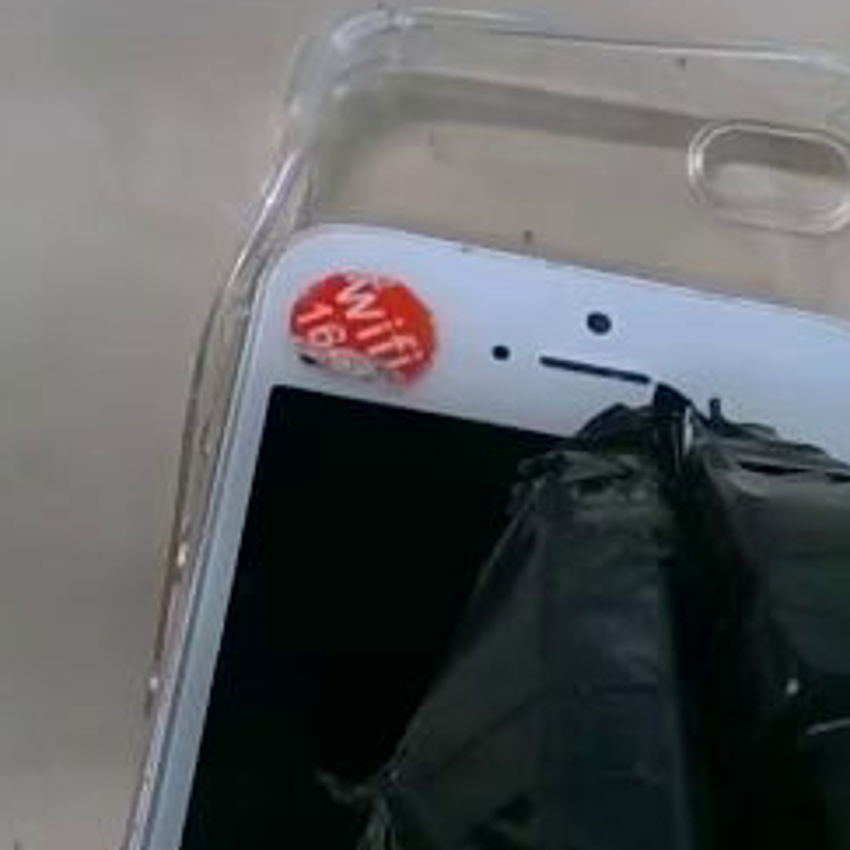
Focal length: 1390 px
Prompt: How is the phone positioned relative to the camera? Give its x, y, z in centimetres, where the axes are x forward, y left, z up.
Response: (10.3, 0.8, 0.0)

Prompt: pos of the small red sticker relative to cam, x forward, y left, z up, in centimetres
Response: (10.3, 1.3, 0.4)

